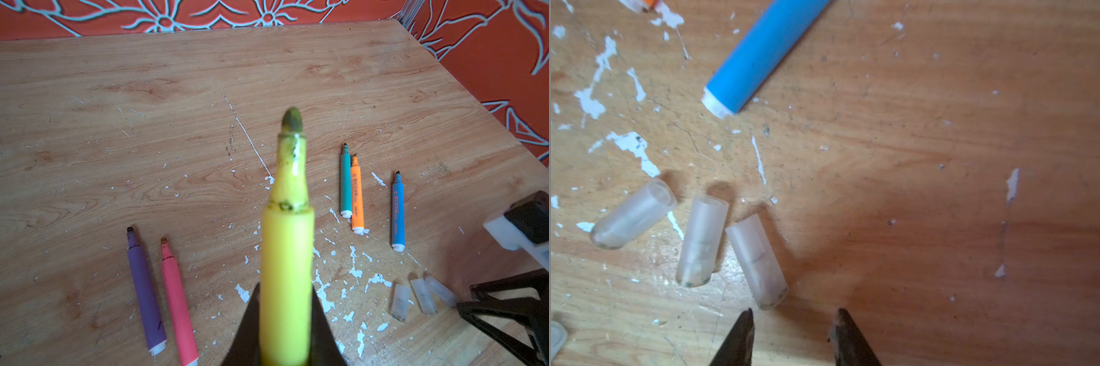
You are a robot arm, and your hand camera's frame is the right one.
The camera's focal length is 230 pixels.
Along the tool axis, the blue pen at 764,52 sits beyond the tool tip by 39 millimeters.
